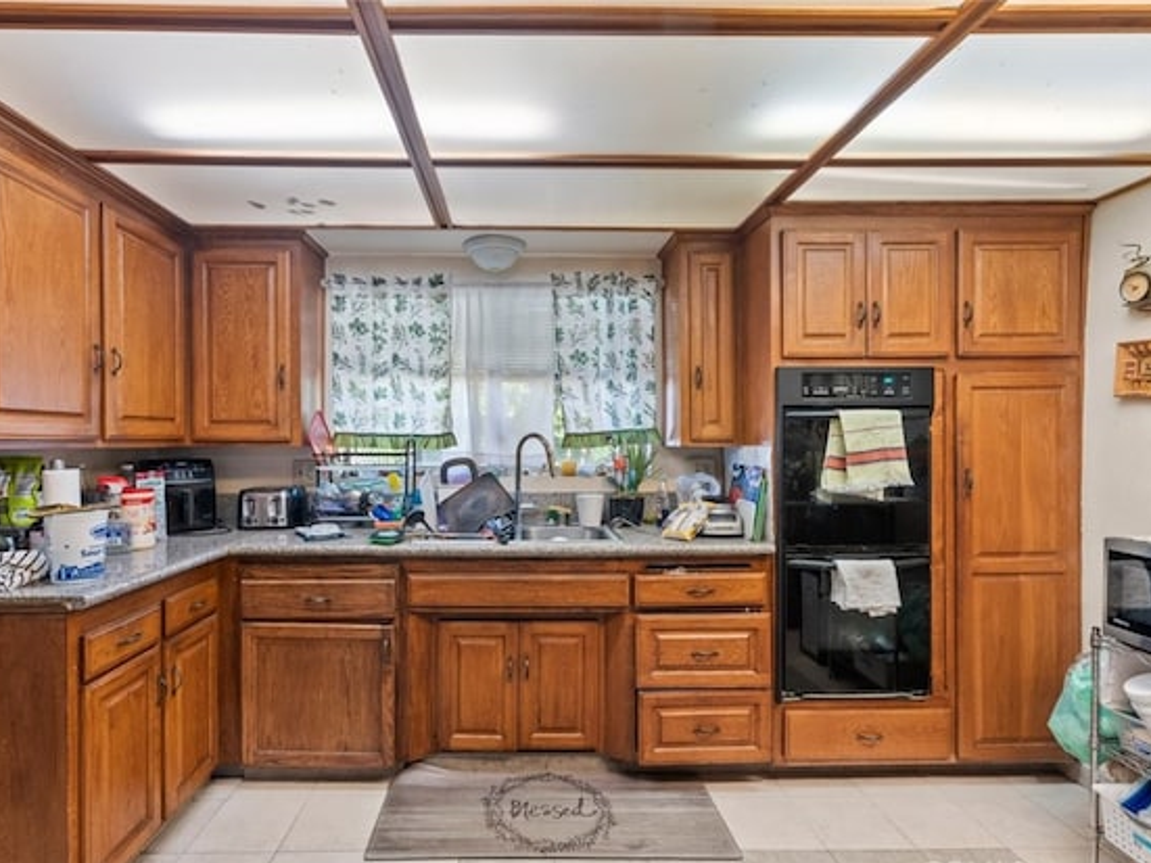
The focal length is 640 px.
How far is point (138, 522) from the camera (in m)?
2.36
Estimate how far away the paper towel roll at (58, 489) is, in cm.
199.4
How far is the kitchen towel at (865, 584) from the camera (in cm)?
237.7
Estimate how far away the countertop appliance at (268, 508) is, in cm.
285.0
